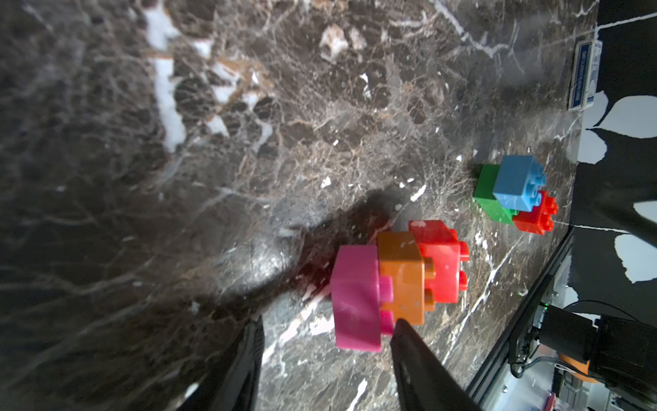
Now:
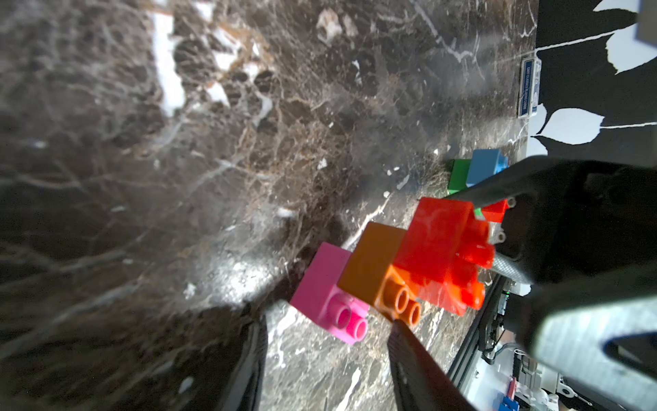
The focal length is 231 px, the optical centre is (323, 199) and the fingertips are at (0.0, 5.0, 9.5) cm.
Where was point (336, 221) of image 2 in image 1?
[341, 237]
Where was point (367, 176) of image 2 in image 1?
[376, 190]
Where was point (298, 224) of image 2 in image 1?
[300, 243]
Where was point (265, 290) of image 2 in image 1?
[266, 306]
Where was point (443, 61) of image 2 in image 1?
[470, 59]
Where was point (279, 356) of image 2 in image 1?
[281, 366]
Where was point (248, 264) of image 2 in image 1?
[249, 282]
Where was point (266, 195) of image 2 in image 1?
[266, 217]
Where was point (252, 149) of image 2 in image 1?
[251, 175]
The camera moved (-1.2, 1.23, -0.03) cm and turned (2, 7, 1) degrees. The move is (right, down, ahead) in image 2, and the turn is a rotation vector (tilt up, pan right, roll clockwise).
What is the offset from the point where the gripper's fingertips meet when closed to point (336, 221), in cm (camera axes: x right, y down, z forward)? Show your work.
Match in image 1: (341, 237)
Lens distortion: small
With the camera's turn undone = (341, 237) rotated by (-2, -7, -1) degrees = (313, 245)
Shift in y = 245 - 221 = 24 px
Pixels from centre = 245 - 199 = 46 px
Depth = (focal length · move down - pixels from centre · move ahead) / shift = (231 · 1.23 - 46 · (-0.03)) / 24 = (284.13 - (-1.38)) / 24 = 285.51 / 24 = 11.9 cm
Right of the camera = (x - centre x) · depth / focal length = (336 - 323) · 11.9 / 231 = 0.7 cm
Down from the camera = (y - centre y) · depth / focal length = (221 - 199) · 11.9 / 231 = 1.1 cm
From the fingertips = (right, down, depth) - fingertips = (0.7, 1.1, 11.9) - (0.0, 5.0, 9.5) = (0.7, -3.9, 2.4) cm
Between the fingers? no
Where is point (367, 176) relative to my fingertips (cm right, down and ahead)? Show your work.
Match in image 1: (376, 190)
Lens distortion: small
With the camera's turn undone = (376, 190) rotated by (-2, -7, -1) degrees = (347, 198)
Shift in y = 198 - 176 = 22 px
Pixels from centre = 198 - 199 = -1 px
Depth = (focal length · move down - pixels from centre · move ahead) / shift = (231 · 1.23 - (-1) · (-0.03)) / 22 = (284.13 - 0.03) / 22 = 284.1 / 22 = 12.9 cm
Right of the camera = (x - centre x) · depth / focal length = (367 - 323) · 12.9 / 231 = 2.5 cm
Down from the camera = (y - centre y) · depth / focal length = (176 - 199) · 12.9 / 231 = -1.3 cm
From the fingertips = (right, down, depth) - fingertips = (2.5, -1.3, 12.9) - (0.0, 5.0, 9.5) = (2.5, -6.3, 3.4) cm
Between the fingers? no
